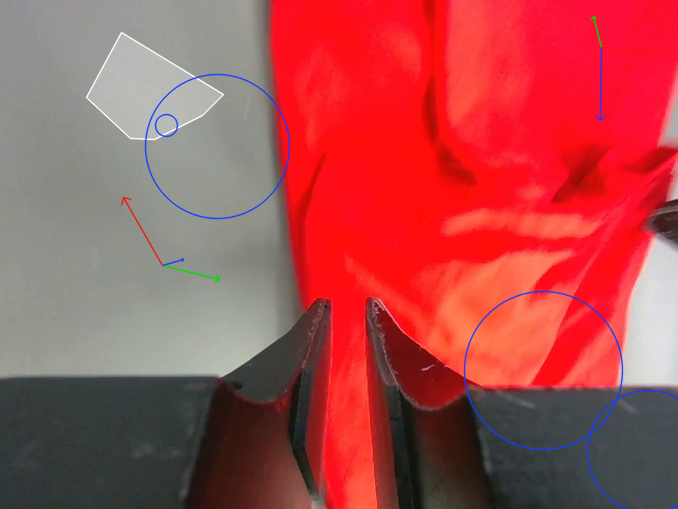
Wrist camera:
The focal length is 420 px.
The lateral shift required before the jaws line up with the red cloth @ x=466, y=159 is five centimetres to the right.
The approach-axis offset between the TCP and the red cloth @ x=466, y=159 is seven centimetres.
